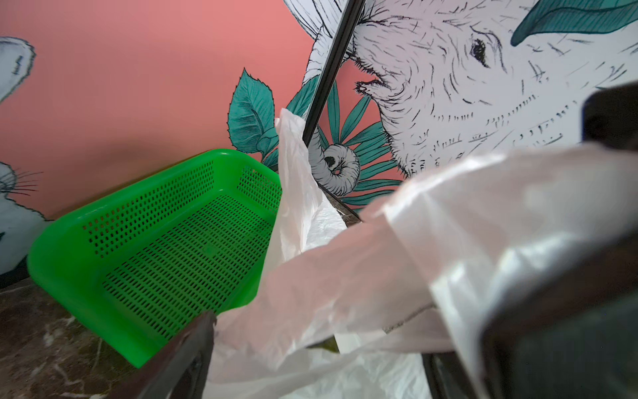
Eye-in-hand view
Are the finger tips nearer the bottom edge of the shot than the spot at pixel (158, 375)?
No.
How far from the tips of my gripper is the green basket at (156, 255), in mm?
The distance separating the green basket at (156, 255) from the fingertips is 414 mm.
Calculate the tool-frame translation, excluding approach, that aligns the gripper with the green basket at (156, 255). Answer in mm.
The in-plane displacement from the gripper axis to the green basket at (156, 255) amounts to 278 mm to the left and 183 mm down.
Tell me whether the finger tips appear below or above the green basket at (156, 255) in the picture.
The finger tips appear below the green basket at (156, 255) in the picture.
